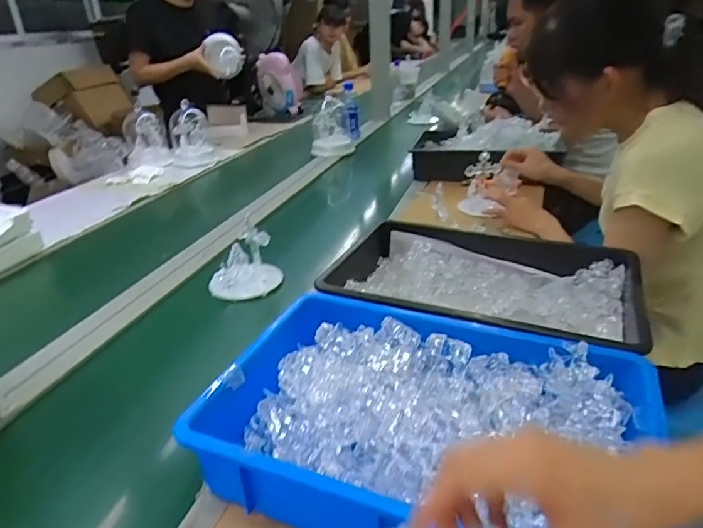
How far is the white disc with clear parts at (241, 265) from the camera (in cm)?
88.6
